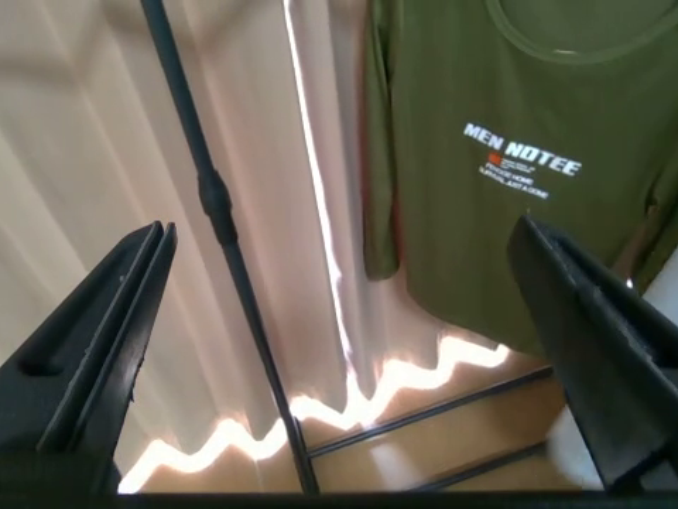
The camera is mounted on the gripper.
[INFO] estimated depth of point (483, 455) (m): 1.09
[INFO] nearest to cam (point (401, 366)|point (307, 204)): point (307, 204)
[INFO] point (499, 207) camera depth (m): 0.58
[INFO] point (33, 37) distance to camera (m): 0.48
